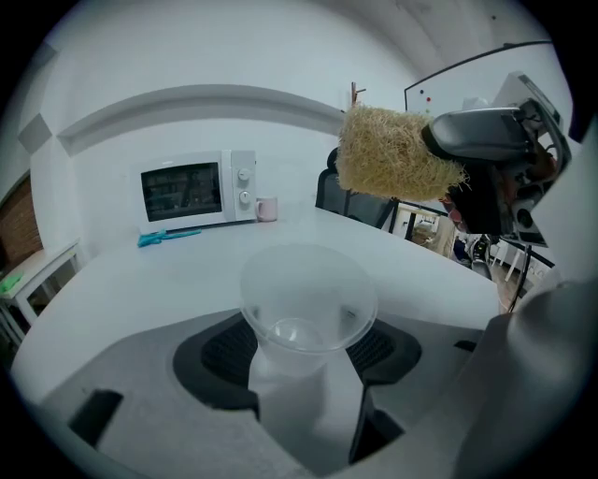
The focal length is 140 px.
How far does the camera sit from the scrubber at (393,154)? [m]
0.066 metres
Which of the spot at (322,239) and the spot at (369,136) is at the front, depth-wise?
The spot at (369,136)
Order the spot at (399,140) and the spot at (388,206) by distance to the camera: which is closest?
The spot at (399,140)
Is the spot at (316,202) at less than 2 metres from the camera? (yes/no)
Yes
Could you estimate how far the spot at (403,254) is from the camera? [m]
0.303 metres
